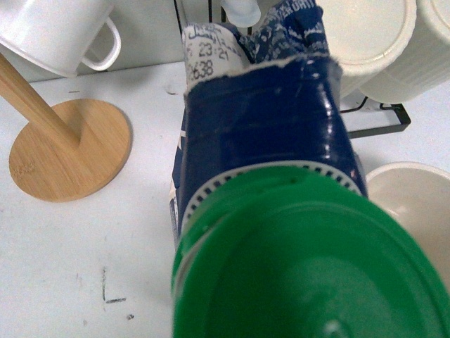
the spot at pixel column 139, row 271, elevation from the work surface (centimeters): 0.0
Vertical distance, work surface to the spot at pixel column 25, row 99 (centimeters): 8.9
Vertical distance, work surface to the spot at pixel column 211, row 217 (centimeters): 19.3
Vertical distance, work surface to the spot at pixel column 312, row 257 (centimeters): 19.4
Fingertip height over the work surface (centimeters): 15.6
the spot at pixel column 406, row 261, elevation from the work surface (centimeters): 18.7
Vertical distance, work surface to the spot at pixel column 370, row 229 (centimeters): 19.2
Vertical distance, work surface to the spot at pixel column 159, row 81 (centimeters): 0.0
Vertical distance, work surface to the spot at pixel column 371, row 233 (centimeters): 19.1
